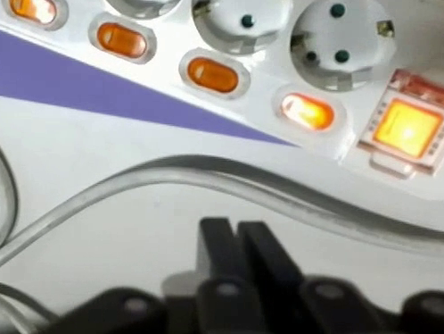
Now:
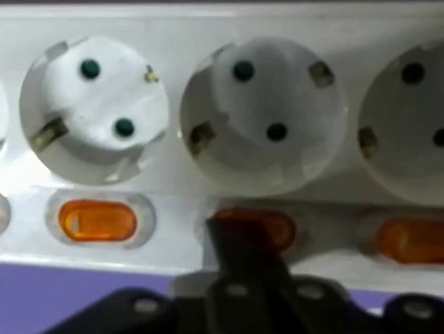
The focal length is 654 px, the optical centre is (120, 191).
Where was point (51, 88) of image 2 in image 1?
out of view
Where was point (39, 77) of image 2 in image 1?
out of view
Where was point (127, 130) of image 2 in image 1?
out of view
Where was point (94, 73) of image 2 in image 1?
out of view
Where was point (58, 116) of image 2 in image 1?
out of view
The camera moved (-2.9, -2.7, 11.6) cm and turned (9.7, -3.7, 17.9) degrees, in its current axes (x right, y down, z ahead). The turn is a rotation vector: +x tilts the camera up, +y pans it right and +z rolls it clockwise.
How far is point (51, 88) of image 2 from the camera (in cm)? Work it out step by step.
Same point in image 1: out of view, so can't triangulate
Estimated depth ≈ 18.4 cm
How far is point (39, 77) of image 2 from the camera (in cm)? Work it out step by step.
Same point in image 1: out of view, so can't triangulate
Estimated depth ≈ 17.8 cm
